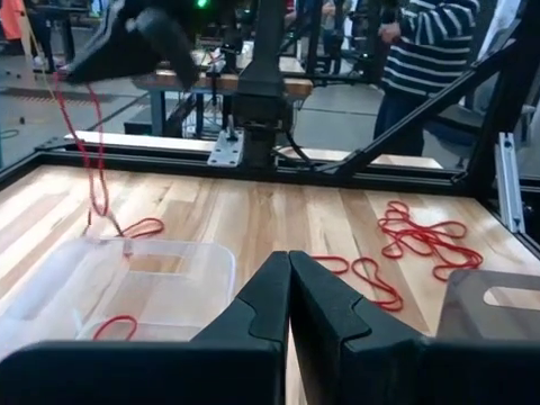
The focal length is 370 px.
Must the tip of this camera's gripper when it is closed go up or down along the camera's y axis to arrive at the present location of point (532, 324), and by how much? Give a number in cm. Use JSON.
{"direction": "down", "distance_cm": 8.2}

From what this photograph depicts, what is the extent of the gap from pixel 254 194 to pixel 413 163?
0.352 m

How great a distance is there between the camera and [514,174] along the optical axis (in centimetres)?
54.0

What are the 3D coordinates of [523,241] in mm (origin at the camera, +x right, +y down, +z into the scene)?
(341, 52, 496)

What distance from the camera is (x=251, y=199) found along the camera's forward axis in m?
0.545

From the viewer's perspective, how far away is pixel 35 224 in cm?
44.1

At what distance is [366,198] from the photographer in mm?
577

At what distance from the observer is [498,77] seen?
1.736ft

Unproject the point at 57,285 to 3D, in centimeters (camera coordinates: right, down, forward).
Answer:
(-20.9, 8.2, 35.0)

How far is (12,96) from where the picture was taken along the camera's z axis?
4.165 metres

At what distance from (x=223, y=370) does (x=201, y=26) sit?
0.338m

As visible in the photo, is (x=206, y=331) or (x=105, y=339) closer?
(x=206, y=331)

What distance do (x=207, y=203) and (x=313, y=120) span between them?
3224mm

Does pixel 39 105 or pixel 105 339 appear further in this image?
pixel 39 105

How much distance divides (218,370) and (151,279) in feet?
1.183

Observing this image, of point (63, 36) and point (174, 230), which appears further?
point (63, 36)

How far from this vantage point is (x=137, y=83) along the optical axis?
1.512m

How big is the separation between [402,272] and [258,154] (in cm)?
29.1

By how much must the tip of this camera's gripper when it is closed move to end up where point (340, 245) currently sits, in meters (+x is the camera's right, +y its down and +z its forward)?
(0.080, 0.034, 0.344)

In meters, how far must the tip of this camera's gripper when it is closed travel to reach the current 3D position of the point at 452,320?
0.211

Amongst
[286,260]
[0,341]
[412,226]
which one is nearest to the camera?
[286,260]

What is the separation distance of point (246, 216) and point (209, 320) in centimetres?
19.5

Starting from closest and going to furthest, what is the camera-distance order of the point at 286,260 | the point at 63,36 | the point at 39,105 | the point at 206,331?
the point at 206,331 < the point at 286,260 < the point at 39,105 < the point at 63,36

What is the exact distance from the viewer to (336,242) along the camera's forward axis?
0.459 meters

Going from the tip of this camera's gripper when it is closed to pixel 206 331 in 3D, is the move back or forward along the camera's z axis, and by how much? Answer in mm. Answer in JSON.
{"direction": "back", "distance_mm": 49}

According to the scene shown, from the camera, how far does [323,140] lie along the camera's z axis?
3.107 meters

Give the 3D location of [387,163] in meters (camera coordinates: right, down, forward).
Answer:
(0.213, -0.070, 0.668)
